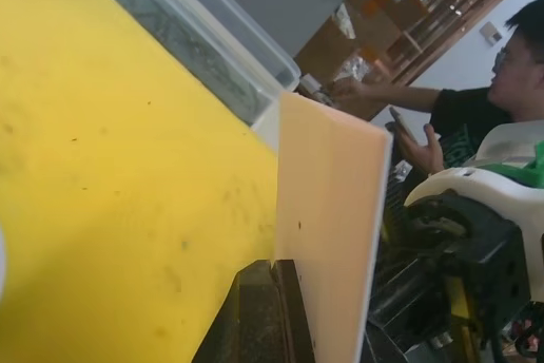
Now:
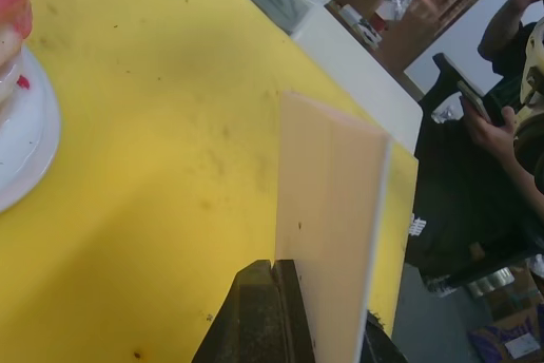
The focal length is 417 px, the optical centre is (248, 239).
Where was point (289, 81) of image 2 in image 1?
[249, 177]
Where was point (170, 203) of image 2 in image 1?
[122, 335]
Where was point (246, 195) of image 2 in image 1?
[203, 314]
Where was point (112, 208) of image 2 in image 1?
[58, 352]
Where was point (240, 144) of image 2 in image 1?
[199, 254]
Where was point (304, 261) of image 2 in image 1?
on the gripper
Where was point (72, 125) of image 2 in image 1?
[20, 258]
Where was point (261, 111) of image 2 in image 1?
[221, 214]
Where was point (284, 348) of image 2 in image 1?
on the gripper
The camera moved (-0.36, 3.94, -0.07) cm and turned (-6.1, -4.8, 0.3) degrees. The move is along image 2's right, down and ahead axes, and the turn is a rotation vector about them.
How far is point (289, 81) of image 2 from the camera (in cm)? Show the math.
Match in image 1: (249, 177)
Lens distortion: small
With the camera's turn undone = (249, 177) rotated by (6.1, 4.8, -0.3) degrees = (284, 130)
Shift in y = 130 - 81 = 49 px
Pixels from centre = 130 - 239 = -109 px
Depth = (focal length · move down - pixels from centre · move ahead) / shift = (417 · 3.94 - (-109) · (-0.07)) / 49 = (1642.98 - 7.63) / 49 = 1635.35 / 49 = 33.4 cm
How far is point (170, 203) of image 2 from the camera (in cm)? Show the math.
Match in image 1: (122, 335)
Lens distortion: small
With the camera's turn undone = (122, 335) rotated by (6.1, 4.8, -0.3) degrees = (162, 288)
Shift in y = 288 - 203 = 85 px
Pixels from centre = 288 - 239 = 49 px
Depth = (focal length · move down - pixels from centre · move ahead) / shift = (417 · 3.94 - 49 · (-0.07)) / 85 = (1642.98 - (-3.43)) / 85 = 1646.41 / 85 = 19.4 cm
